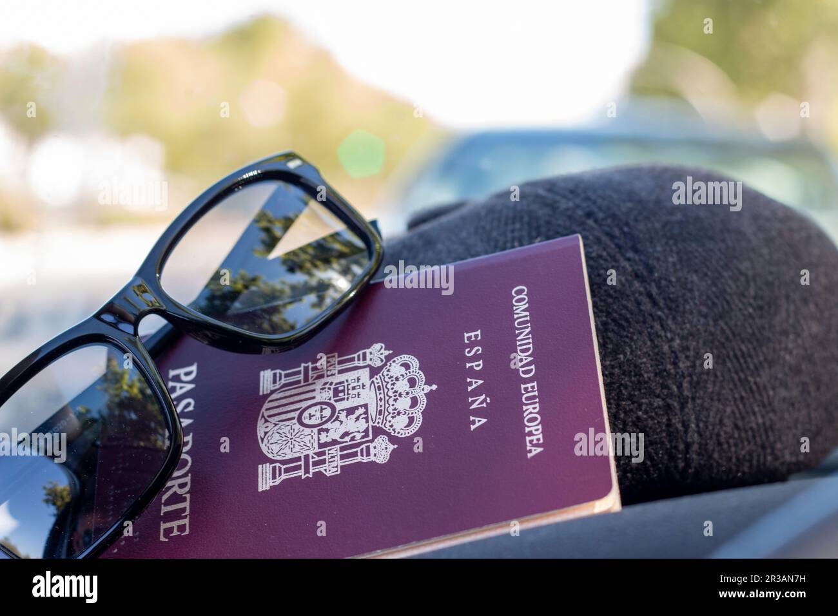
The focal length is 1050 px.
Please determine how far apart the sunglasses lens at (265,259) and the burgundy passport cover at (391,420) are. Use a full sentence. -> The direct distance between the sunglasses lens at (265,259) and the burgundy passport cover at (391,420) works out to 5.9 cm.
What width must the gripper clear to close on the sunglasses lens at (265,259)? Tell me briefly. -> Measured across, the sunglasses lens at (265,259) comes to 5.3 cm.
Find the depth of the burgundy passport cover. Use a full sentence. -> Relative to the camera, the burgundy passport cover sits at a depth of 23.8 cm.
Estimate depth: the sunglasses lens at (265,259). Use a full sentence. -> From where the picture was taken, the sunglasses lens at (265,259) is about 26.9 cm away.
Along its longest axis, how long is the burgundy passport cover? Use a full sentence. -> A ruler laid along the burgundy passport cover would read about 11.9 cm.
